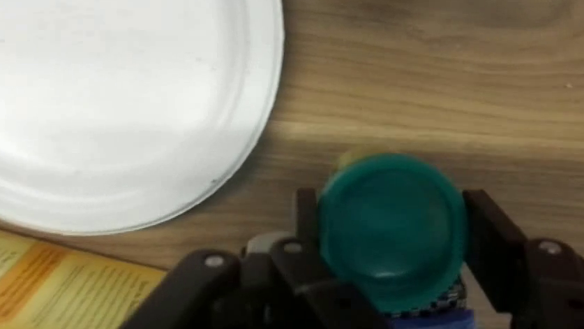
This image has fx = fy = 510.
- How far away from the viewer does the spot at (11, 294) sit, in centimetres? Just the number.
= 25.2
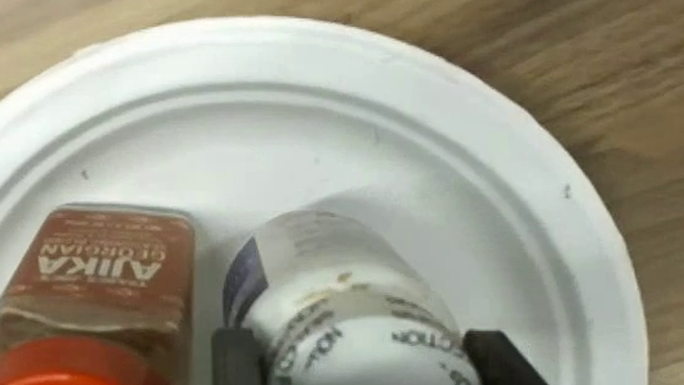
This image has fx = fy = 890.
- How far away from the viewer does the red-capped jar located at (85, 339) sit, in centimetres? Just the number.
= 17.2
